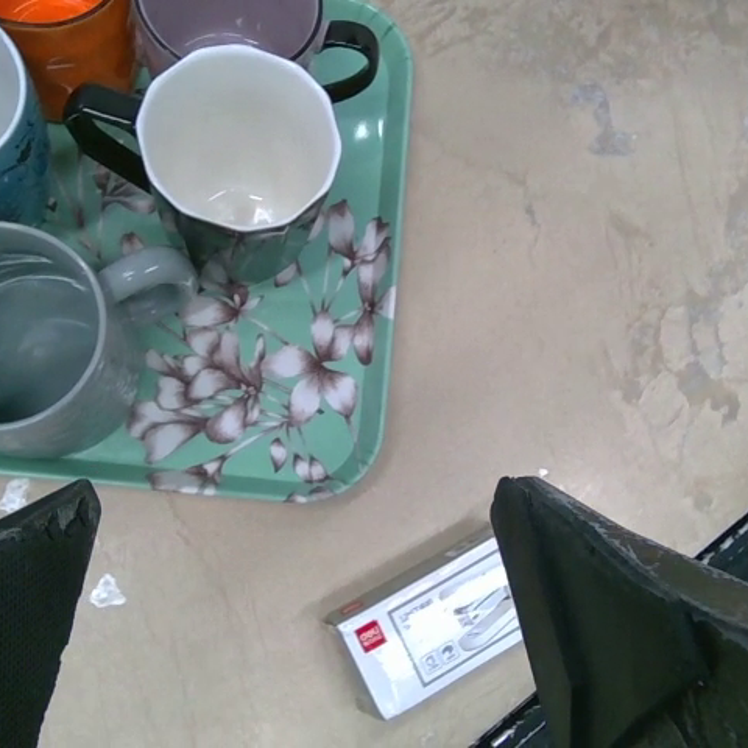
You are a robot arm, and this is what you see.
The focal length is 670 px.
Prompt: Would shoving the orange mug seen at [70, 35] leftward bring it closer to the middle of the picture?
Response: no

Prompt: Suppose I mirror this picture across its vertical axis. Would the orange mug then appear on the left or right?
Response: right

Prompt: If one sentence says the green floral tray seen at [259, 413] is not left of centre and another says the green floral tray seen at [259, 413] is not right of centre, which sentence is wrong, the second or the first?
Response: the first

